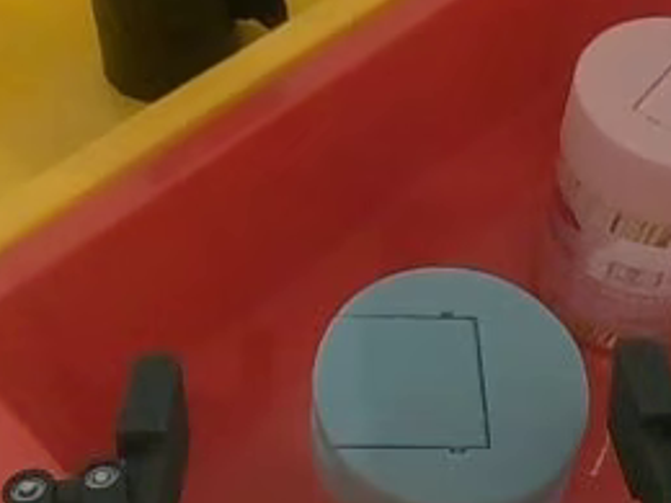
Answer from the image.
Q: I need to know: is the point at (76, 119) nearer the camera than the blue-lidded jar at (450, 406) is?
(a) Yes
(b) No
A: b
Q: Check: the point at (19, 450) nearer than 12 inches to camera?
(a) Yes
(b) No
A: a
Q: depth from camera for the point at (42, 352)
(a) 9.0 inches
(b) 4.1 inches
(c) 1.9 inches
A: a
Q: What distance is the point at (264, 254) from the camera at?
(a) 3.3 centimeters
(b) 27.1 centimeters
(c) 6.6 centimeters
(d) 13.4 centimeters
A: b
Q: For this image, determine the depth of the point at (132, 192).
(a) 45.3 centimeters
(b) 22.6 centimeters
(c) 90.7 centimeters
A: b
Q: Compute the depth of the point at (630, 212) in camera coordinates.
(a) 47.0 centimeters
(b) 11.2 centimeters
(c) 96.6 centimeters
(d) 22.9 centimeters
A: d
